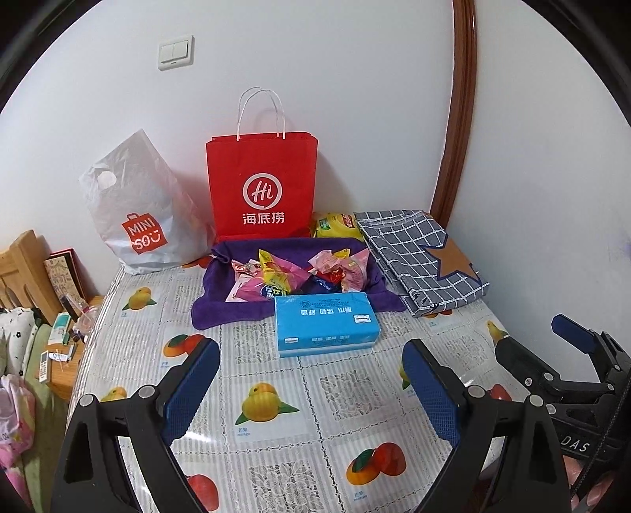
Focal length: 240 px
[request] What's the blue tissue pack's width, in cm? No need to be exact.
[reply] 9 centimetres
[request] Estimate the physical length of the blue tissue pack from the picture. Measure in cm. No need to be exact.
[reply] 15 centimetres
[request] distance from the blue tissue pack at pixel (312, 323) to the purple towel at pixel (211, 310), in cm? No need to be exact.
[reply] 18 centimetres
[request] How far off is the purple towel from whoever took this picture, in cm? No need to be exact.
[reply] 39 centimetres
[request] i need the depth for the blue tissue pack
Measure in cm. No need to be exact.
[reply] 35 centimetres
